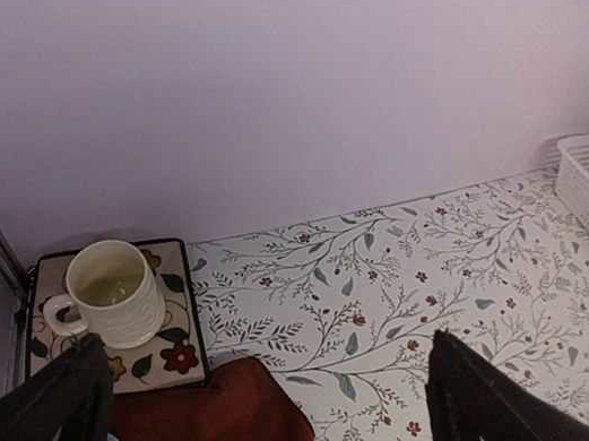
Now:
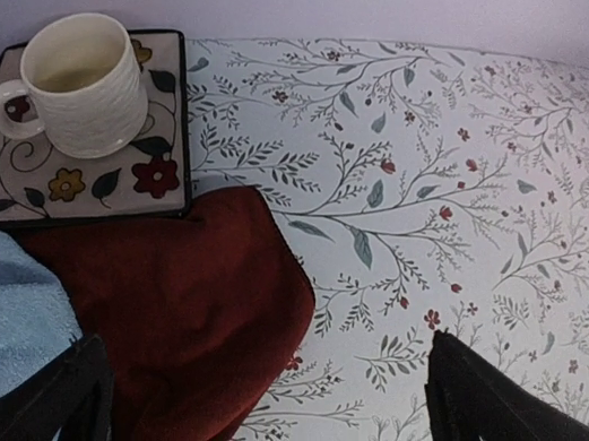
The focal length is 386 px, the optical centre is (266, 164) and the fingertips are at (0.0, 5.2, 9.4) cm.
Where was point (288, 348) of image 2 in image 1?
out of view
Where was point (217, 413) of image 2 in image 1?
out of view
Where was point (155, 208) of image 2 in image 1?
[183, 381]
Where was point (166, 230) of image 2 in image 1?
[194, 396]
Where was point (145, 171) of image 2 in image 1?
[171, 354]
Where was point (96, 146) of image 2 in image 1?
[131, 339]
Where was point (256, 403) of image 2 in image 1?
out of view
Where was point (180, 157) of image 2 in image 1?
[196, 342]
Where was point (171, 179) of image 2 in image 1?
[191, 358]
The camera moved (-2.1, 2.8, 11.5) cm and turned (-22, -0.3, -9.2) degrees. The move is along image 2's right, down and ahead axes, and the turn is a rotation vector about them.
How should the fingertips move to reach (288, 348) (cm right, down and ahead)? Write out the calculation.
Match in image 1: out of view, so can't triangulate
Estimated depth: about 26.0 cm
Right of the camera: about 1.6 cm
Down from the camera: about 13.5 cm
From the fingertips = (right, down, depth) - fingertips = (1.6, 13.5, 26.0) - (0.0, 5.2, 9.4) = (1.6, 8.3, 16.6) cm
Would the fingertips close on that exact spot? no
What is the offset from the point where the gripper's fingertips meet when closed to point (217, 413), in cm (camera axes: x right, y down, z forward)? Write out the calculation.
Match in image 1: out of view, so can't triangulate
Estimated depth: about 21.1 cm
Right of the camera: about -3.1 cm
Down from the camera: about 16.0 cm
From the fingertips = (right, down, depth) - fingertips = (-3.1, 16.0, 21.1) - (0.0, 5.2, 9.4) = (-3.1, 10.8, 11.7) cm
Would the fingertips close on that exact spot? no
